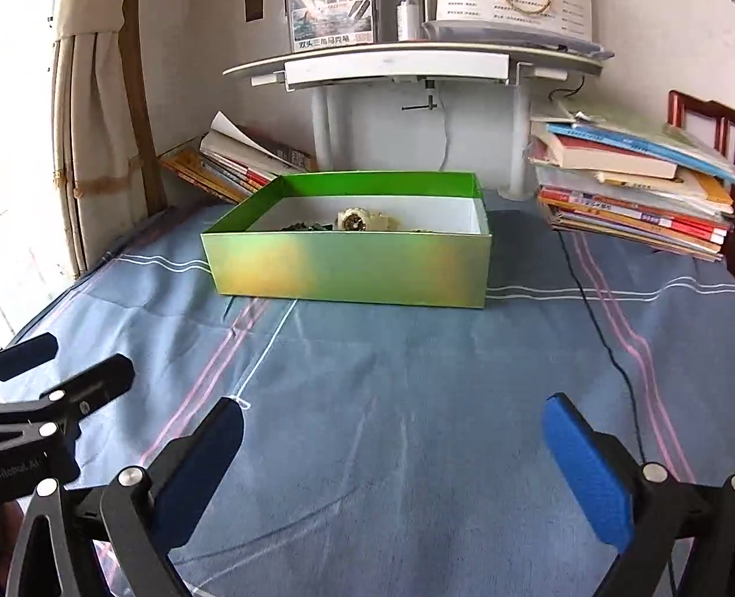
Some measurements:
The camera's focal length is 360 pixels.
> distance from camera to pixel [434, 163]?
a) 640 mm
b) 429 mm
a) 640 mm
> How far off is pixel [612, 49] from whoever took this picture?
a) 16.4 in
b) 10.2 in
a) 16.4 in
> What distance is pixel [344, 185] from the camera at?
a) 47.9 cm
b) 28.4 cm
a) 47.9 cm
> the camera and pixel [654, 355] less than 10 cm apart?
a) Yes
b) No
b) No
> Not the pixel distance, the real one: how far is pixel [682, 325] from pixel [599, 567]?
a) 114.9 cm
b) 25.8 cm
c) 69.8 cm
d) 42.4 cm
b) 25.8 cm
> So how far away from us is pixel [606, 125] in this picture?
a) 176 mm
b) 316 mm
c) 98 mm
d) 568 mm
b) 316 mm
